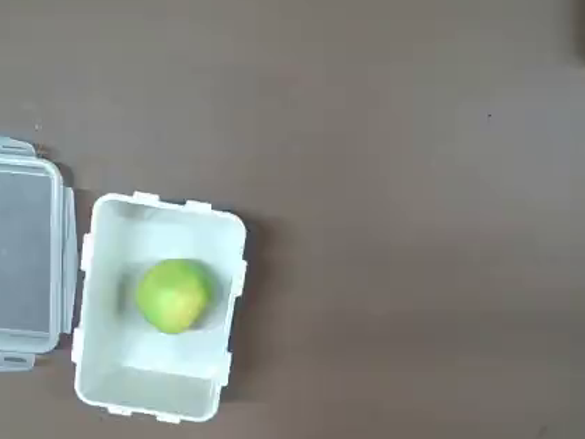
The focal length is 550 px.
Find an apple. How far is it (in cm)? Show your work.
Pixel: (174, 291)
Edges: (147, 320), (202, 266)
Apparent size = √((202 - 147)² + (320 - 266)²) = 77 px
True size ≈ 8.5 cm
Depth = focal length × true size / apparent size = 550 × 8.5 / 77 = 60.7 cm
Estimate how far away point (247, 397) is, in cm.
67.1
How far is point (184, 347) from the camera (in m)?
0.654
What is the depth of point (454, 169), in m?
0.621
